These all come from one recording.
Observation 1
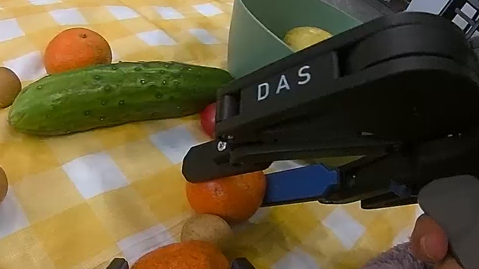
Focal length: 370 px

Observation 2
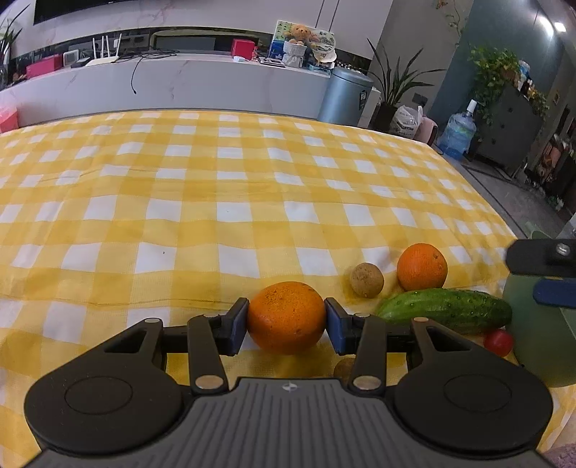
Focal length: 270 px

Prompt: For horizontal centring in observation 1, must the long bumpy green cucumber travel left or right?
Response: Right

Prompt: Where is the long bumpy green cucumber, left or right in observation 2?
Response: Right

